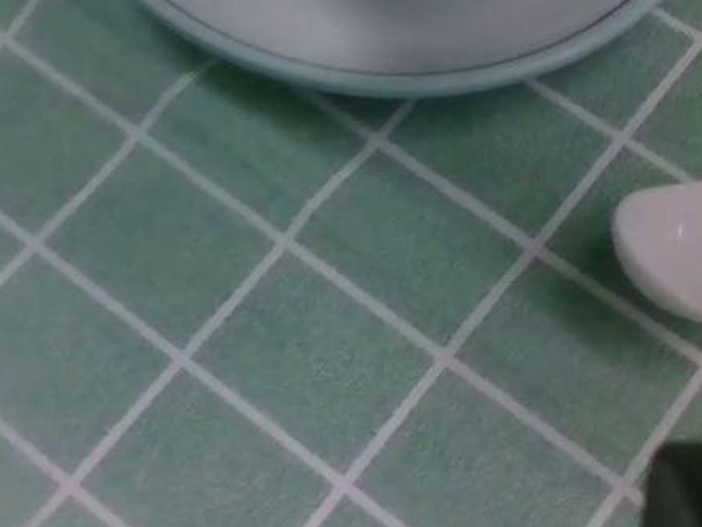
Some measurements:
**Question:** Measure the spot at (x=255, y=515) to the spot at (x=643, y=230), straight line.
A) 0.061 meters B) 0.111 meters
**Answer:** B) 0.111 meters

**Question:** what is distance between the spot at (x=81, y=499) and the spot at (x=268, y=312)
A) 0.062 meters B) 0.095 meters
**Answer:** A) 0.062 meters

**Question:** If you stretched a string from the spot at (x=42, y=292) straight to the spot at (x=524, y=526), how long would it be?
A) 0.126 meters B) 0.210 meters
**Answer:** A) 0.126 meters

